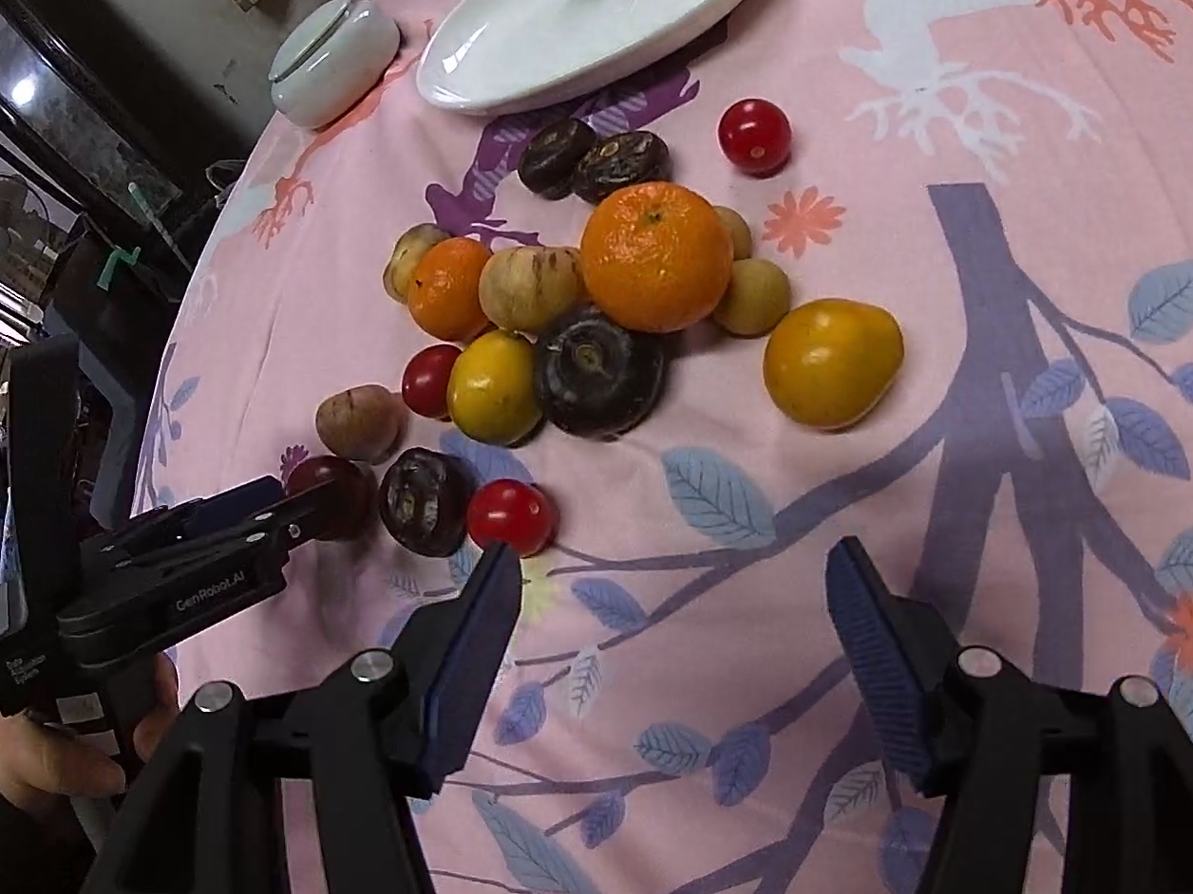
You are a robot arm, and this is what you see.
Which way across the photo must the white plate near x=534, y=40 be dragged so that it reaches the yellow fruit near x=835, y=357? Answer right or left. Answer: Right
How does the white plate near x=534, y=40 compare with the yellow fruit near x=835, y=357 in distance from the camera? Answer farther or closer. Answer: Farther
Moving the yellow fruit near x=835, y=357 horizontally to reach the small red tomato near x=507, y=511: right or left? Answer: Left
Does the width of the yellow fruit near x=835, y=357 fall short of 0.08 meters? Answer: Yes
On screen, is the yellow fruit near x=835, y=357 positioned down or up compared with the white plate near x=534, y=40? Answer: Down
